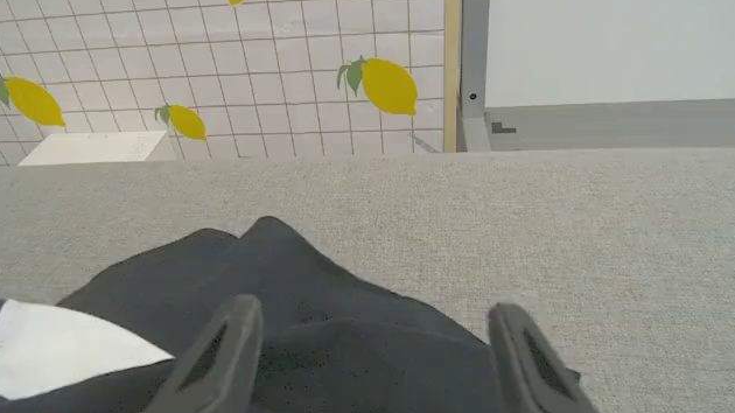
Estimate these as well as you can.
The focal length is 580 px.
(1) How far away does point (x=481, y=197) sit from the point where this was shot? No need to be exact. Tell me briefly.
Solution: Roughly 35 centimeters from the viewpoint.
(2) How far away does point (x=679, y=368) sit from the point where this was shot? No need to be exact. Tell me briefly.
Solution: Roughly 23 centimeters from the viewpoint.
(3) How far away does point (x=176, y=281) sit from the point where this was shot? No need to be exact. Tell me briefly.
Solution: Roughly 28 centimeters from the viewpoint.
